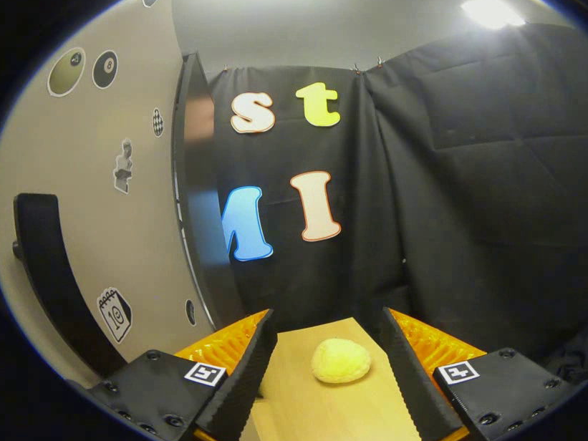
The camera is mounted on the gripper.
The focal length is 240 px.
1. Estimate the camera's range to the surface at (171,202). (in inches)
Looks like 11.8 in.
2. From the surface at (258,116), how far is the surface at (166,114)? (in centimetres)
Roughly 66.4 cm in a straight line.
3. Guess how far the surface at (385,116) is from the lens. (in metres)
Looks like 0.884 m.
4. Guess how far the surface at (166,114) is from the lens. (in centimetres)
Its depth is about 26.9 cm.
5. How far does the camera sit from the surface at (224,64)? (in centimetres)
The depth is 81.9 cm.
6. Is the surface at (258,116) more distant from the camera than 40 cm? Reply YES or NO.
YES
